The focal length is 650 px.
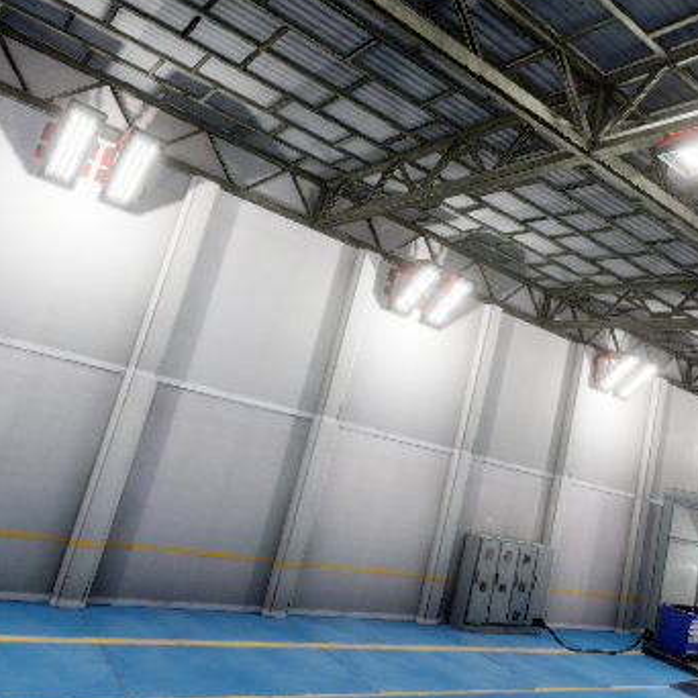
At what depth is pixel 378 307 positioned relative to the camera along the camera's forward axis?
1538cm

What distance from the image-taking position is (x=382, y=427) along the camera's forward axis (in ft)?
51.0

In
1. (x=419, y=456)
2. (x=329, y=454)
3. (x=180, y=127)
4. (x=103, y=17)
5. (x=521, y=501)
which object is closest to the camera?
(x=103, y=17)

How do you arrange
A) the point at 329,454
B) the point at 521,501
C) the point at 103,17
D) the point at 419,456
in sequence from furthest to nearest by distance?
1. the point at 521,501
2. the point at 419,456
3. the point at 329,454
4. the point at 103,17

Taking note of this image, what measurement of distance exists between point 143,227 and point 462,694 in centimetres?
1028

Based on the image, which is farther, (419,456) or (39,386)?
(419,456)

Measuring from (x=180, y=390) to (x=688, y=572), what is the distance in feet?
50.7

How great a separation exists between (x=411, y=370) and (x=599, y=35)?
382 inches

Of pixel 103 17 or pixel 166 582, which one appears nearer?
pixel 103 17

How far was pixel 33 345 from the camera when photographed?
1188cm

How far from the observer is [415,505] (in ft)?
52.8

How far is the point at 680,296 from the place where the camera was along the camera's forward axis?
15.9m

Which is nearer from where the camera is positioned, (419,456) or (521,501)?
(419,456)

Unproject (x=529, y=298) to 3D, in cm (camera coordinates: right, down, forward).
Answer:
(517, -147, 1800)

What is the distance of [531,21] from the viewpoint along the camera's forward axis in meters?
7.31

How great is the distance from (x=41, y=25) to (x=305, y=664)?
11650 millimetres

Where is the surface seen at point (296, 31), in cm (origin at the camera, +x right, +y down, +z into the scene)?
(-70, -449, 897)

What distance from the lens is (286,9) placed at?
8.64 metres

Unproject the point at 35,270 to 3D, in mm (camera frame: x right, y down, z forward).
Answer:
(-5316, -1421, 11829)

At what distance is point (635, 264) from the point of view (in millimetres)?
14400

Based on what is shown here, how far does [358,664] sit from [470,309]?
8605mm

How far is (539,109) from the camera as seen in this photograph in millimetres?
7406

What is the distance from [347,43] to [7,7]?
5.89 metres
